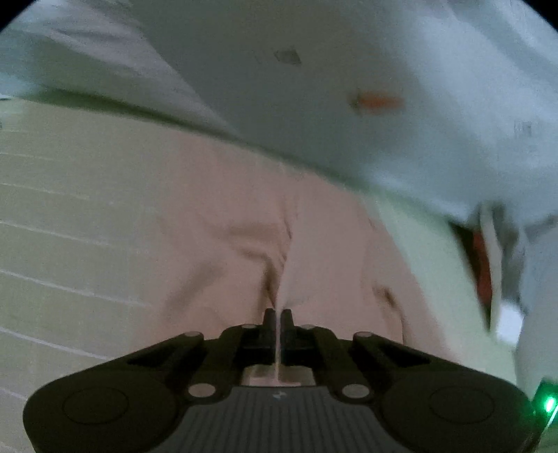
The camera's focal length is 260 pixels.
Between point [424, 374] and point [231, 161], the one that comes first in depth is point [424, 374].
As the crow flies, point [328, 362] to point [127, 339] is 156mm.
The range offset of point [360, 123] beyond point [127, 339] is 143mm.
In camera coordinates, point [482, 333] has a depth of 410mm.
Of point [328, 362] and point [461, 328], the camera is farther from point [461, 328].
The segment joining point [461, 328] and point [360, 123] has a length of 385mm.
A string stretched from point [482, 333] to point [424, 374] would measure 541mm.
